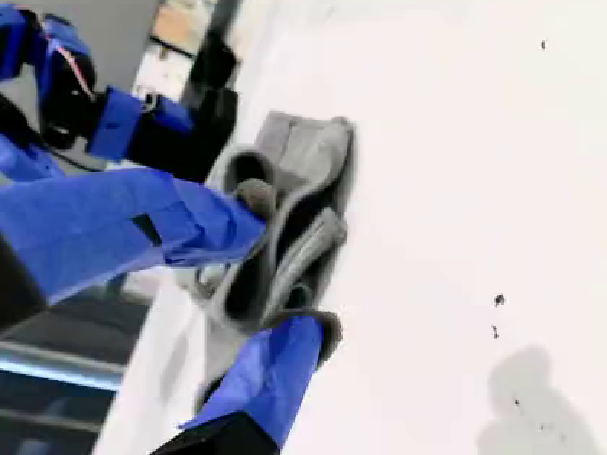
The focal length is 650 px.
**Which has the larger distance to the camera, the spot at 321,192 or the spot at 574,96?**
spot at 321,192

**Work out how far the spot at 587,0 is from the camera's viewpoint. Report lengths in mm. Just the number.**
183

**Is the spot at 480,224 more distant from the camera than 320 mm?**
Nope

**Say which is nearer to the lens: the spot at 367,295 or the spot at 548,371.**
spot at 548,371

